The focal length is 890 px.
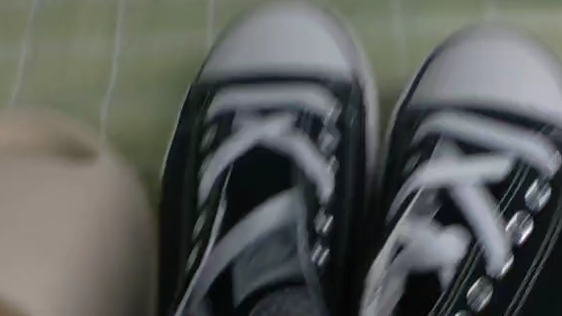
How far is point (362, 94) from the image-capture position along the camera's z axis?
40.3 cm

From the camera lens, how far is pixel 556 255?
336 mm

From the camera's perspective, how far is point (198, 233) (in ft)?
1.111

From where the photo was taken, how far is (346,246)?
331 millimetres

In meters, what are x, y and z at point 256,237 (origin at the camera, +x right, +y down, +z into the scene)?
(-0.009, 0.029, 0.321)

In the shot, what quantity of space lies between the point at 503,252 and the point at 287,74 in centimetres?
12.9

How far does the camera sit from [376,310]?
30.1cm

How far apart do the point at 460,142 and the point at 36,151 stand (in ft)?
0.649

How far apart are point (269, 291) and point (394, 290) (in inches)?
1.72

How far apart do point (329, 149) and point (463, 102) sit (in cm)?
6.5

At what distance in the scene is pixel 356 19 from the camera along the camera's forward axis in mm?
502

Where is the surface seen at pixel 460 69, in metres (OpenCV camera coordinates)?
(0.079, -0.039, 0.392)

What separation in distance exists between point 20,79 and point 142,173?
0.344ft

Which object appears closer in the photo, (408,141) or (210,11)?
(408,141)

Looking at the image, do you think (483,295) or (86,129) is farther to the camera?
(86,129)

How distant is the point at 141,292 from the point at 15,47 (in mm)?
213

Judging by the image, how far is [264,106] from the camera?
14.97 inches

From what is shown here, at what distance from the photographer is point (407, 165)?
35.2 cm

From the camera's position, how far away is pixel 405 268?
309 millimetres

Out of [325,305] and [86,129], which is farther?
[86,129]

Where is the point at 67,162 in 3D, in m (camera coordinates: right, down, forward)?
(-0.095, 0.002, 0.409)
